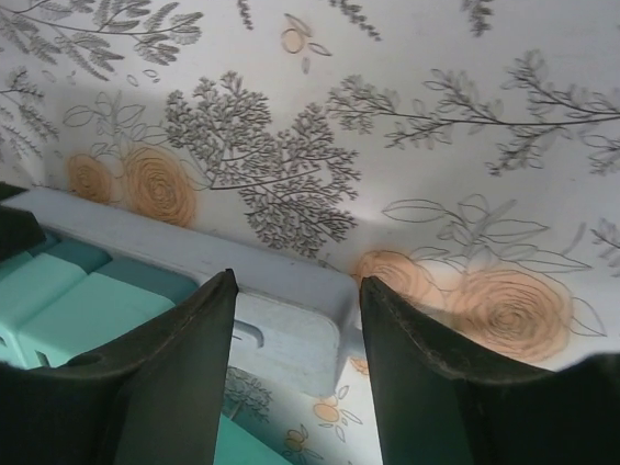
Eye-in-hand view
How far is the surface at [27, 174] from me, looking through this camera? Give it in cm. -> The depth is 22.0 cm.
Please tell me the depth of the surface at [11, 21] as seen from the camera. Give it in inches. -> It's 7.1 in away.
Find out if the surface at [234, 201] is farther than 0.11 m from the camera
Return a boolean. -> true
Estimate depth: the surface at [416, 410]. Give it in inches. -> Around 3.0 in.
